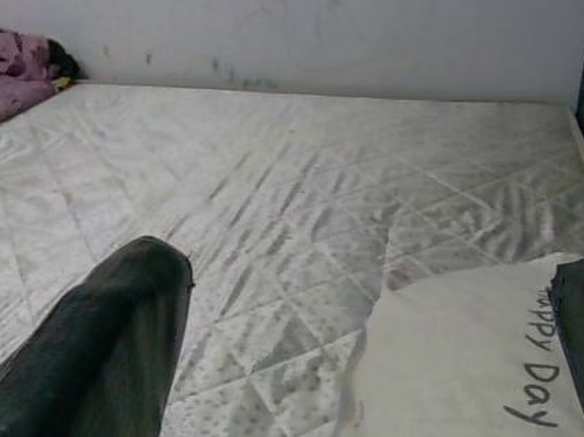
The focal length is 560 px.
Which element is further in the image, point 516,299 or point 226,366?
point 226,366

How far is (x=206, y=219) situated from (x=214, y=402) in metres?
0.372

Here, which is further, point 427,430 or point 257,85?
point 257,85

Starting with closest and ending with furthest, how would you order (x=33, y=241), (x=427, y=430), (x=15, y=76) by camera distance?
1. (x=427, y=430)
2. (x=33, y=241)
3. (x=15, y=76)

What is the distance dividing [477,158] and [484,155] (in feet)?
0.050

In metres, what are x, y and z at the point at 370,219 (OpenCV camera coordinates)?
(0.125, 0.002, 0.869)

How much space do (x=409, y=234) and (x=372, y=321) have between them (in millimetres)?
291

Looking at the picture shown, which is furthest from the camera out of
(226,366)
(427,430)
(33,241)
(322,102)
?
(322,102)

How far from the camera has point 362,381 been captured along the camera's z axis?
449 millimetres

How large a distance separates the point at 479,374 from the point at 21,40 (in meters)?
1.503

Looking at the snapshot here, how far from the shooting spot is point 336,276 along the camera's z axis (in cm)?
75.4

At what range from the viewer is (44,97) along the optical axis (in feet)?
4.758

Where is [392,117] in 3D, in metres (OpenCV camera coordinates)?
(0.221, -0.220, 1.207)

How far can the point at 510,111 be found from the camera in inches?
46.22

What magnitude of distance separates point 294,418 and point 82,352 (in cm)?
53.2

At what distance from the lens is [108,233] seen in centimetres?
88.7

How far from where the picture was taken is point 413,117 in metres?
1.198

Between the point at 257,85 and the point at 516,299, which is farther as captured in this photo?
the point at 257,85

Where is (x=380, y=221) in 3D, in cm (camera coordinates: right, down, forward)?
(13.9, 0.4, 86.3)

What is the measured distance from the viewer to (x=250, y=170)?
1.039 metres

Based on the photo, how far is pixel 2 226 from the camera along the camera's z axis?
0.931 m

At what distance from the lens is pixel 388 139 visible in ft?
3.655

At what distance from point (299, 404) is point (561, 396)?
0.291 m
